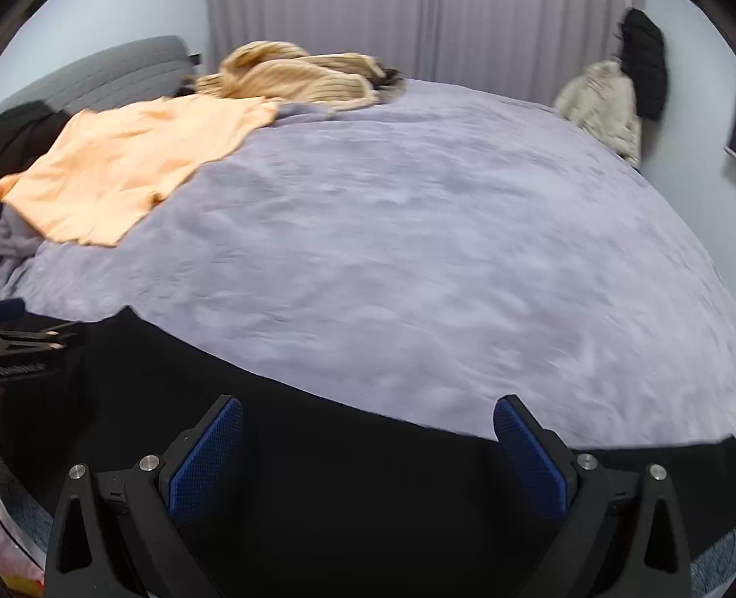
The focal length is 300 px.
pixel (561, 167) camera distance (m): 0.39
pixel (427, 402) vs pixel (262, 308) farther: pixel (262, 308)
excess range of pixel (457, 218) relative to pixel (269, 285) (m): 0.06
